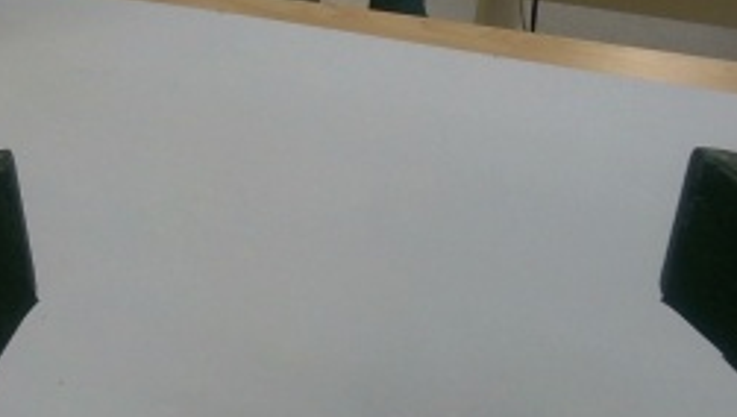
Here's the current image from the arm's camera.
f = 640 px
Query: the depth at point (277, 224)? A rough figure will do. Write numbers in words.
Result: eleven inches
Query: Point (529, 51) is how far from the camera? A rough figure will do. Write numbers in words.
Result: eighteen inches
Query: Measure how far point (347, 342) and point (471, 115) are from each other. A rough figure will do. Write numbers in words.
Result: seven inches
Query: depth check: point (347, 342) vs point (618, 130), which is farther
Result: point (618, 130)
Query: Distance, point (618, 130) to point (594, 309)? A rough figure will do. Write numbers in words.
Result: five inches
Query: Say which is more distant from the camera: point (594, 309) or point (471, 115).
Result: point (471, 115)
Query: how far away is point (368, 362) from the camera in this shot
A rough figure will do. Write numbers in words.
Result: eight inches
